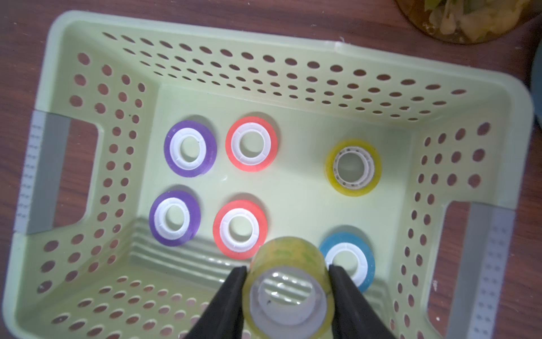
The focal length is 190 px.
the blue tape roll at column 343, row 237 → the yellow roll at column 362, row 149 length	8 centimetres
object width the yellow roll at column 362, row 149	5 centimetres
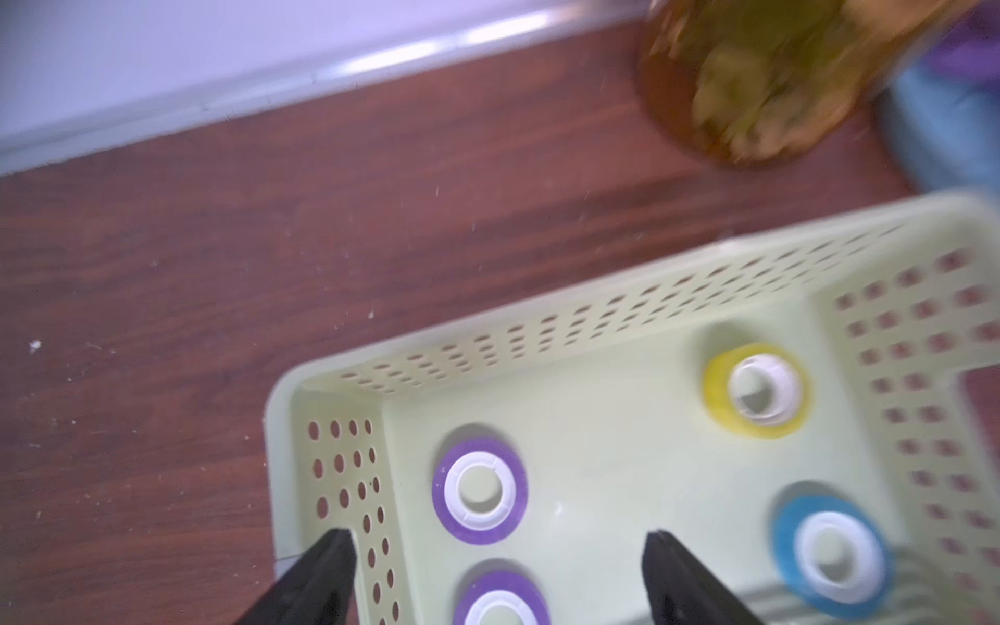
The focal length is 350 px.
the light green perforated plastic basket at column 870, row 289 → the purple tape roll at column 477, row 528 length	24 centimetres
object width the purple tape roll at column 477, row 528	5 centimetres
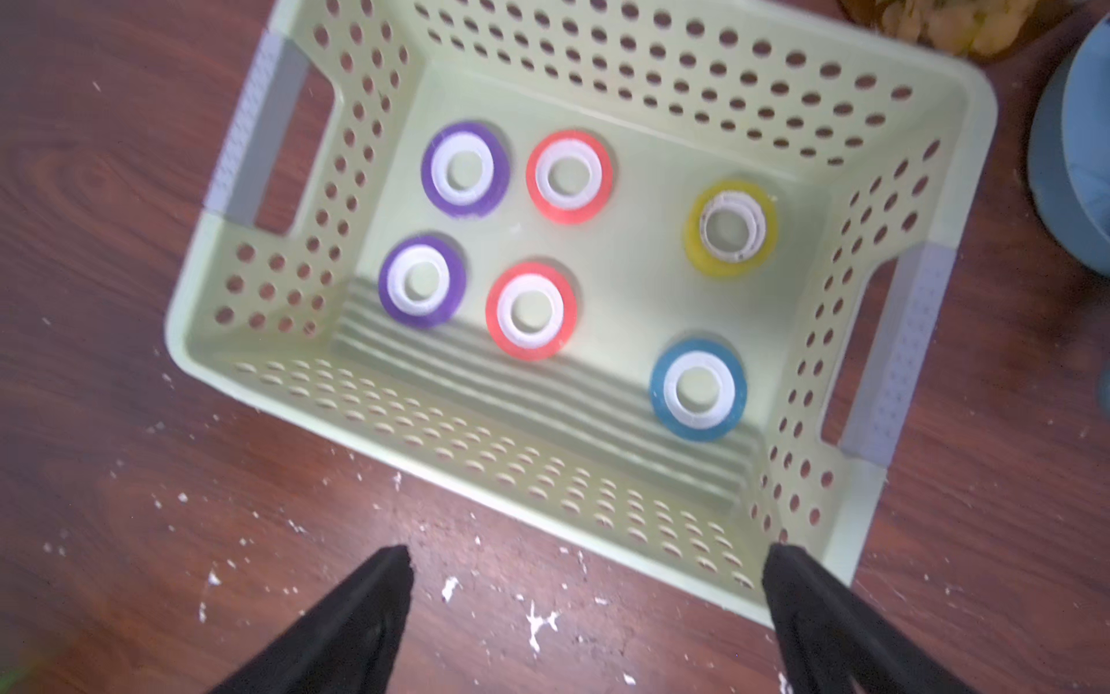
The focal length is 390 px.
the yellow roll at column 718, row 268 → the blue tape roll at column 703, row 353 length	5 centimetres
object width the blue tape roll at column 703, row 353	6 centimetres
